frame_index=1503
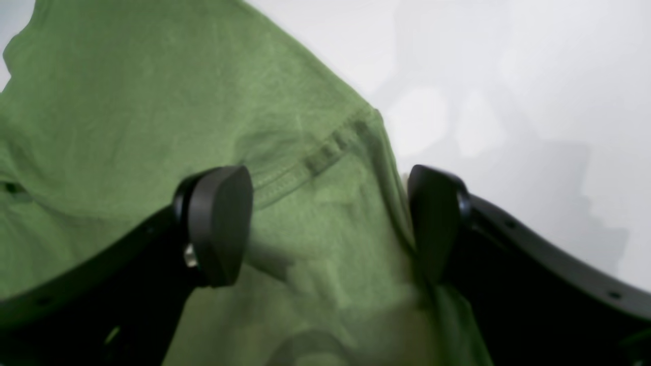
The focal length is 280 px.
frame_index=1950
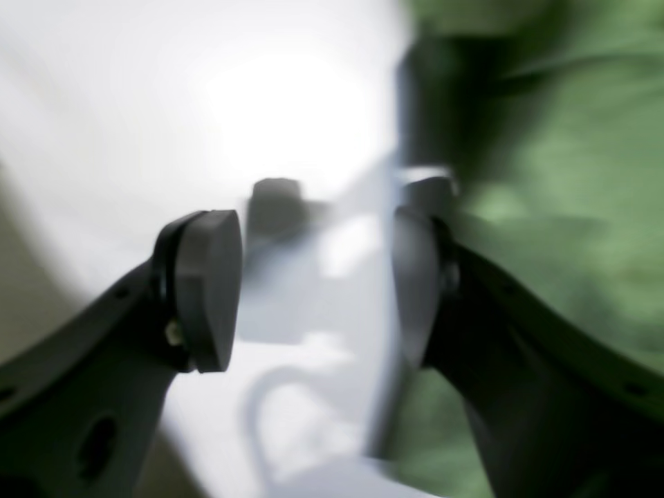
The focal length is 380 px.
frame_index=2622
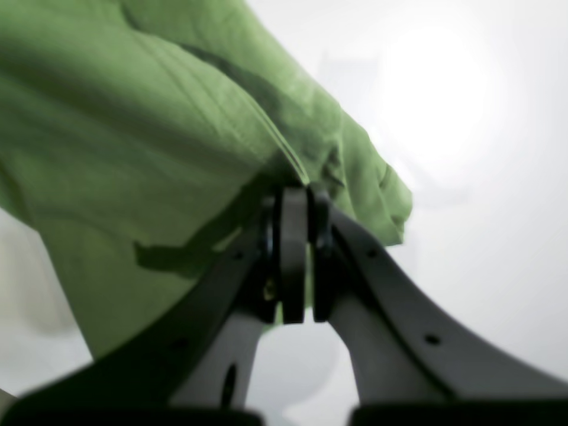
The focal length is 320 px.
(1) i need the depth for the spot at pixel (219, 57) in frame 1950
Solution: Around 12.0 centimetres.
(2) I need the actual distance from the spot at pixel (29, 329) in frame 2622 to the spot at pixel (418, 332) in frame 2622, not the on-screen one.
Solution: Around 25.8 centimetres.
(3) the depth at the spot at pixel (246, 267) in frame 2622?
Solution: Around 7.9 centimetres.
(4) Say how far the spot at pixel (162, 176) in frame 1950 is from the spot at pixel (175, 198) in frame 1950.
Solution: Around 0.9 centimetres.
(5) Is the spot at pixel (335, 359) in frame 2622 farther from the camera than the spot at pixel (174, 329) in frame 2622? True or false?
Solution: True.
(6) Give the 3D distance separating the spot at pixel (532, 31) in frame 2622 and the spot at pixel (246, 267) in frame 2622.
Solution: Around 24.1 centimetres.
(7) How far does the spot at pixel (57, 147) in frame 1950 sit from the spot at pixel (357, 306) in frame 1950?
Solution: Around 12.7 centimetres.
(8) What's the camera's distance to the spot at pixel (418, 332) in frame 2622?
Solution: Around 5.7 centimetres.
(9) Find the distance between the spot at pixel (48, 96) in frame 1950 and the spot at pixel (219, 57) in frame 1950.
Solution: Around 6.3 centimetres.
